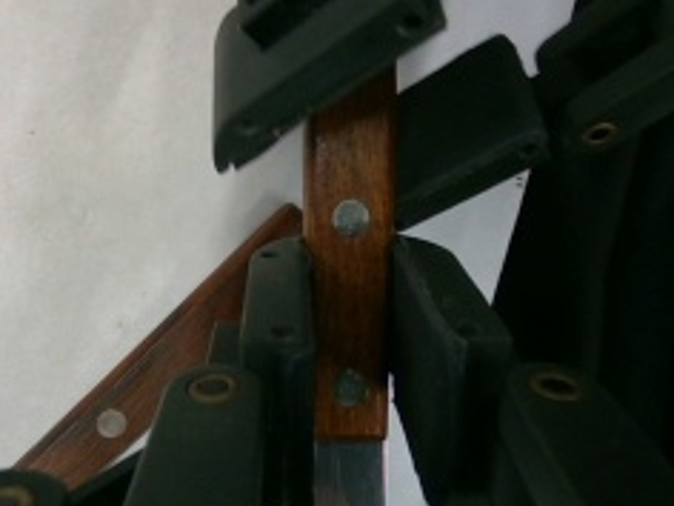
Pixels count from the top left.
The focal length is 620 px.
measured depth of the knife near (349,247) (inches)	3.5
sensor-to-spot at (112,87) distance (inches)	5.3
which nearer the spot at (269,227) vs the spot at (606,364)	spot at (269,227)
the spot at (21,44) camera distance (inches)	5.1
